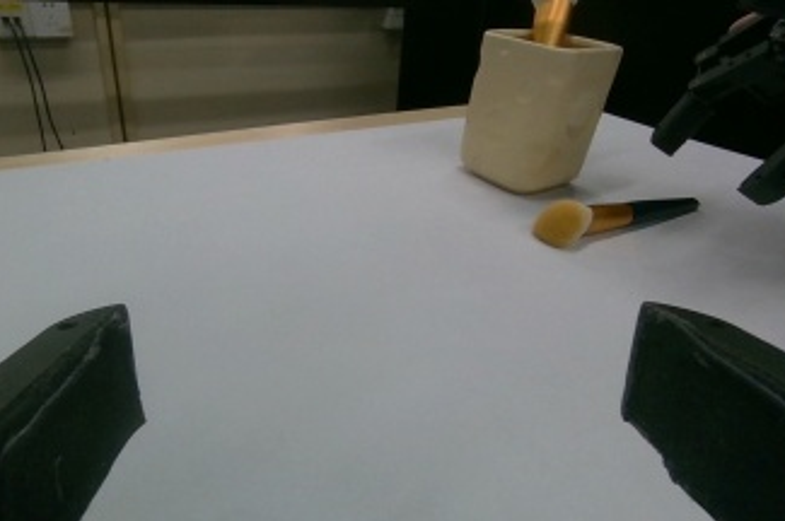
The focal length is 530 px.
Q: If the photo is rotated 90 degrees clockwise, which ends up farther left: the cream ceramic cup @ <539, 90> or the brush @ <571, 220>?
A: the brush
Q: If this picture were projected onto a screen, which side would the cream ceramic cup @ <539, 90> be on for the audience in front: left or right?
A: right
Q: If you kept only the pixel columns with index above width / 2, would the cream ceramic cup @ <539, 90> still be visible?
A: yes
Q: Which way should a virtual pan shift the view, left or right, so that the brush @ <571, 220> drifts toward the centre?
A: right
